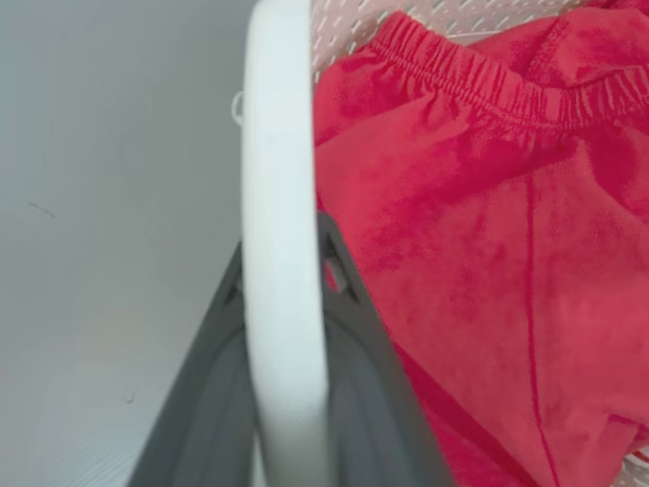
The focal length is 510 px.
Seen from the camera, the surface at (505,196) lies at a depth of 16.0 cm.
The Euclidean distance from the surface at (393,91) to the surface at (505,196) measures 4.9 cm.
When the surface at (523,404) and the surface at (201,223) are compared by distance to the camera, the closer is the surface at (523,404).
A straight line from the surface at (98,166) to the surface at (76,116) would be 2.1 cm long.
